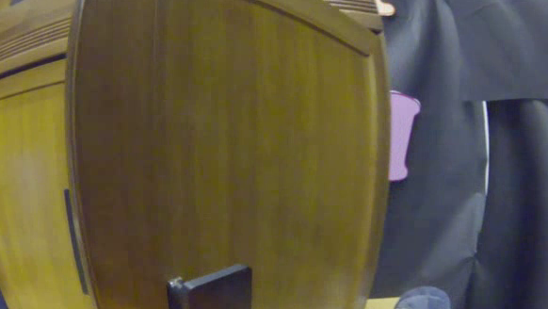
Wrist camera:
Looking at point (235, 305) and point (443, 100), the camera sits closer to point (235, 305).
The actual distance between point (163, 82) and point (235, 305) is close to 4 inches.
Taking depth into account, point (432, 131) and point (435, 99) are 5 inches apart.
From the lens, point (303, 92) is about 8 inches away.
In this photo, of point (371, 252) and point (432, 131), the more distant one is point (432, 131).
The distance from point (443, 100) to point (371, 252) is 33 inches.
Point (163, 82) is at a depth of 5 inches.
